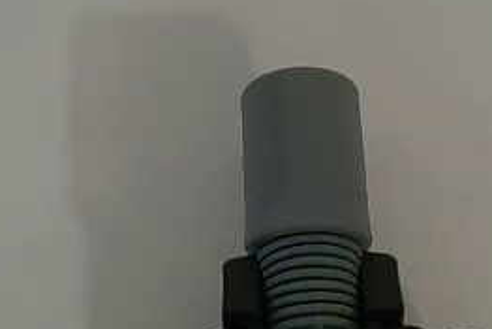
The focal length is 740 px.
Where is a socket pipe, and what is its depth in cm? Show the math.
Position in the image: (307, 162)
Edges: (250, 252), (367, 247)
Span in pixels = sqrt((367 - 250)^2 + (252 - 247)^2) = 117 px
Real span: about 2.7 cm
Distance = focal length * real span / span in pixels = 740 * 2.7 / 117 = 17.1 cm
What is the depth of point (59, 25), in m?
0.208
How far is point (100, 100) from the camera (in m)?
0.203
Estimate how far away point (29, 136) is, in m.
0.200
